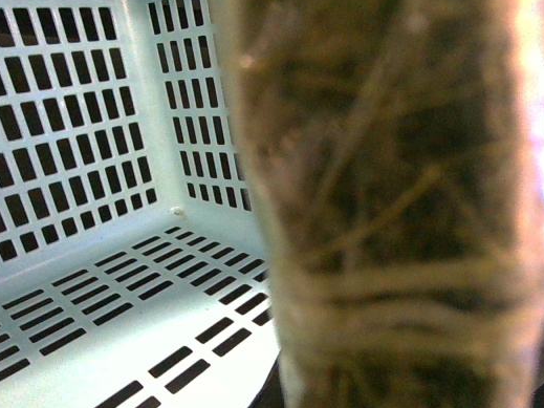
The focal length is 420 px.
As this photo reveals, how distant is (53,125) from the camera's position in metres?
0.289

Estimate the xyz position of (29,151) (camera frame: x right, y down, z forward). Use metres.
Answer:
(-0.158, -0.034, 0.281)

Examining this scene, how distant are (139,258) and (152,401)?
127mm

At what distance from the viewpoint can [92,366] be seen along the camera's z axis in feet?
0.736

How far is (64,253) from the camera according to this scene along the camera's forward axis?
30.8 cm

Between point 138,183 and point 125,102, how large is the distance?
63 millimetres

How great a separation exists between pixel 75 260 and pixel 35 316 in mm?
58

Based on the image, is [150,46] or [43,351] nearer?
[43,351]

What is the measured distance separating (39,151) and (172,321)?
0.145 m

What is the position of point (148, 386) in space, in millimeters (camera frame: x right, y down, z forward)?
(-62, 92, 212)

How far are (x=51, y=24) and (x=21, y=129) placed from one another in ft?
0.235

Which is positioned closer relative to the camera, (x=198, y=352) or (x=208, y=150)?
(x=198, y=352)

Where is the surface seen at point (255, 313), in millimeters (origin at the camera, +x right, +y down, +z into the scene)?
(-10, 66, 252)

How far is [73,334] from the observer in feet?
0.806

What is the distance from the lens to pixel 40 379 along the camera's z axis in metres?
0.218

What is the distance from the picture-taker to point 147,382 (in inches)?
8.40

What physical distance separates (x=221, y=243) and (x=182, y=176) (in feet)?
0.215

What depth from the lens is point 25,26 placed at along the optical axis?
267mm

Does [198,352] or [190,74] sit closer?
[198,352]

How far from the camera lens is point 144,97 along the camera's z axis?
0.328 metres

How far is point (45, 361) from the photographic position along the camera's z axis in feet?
0.749
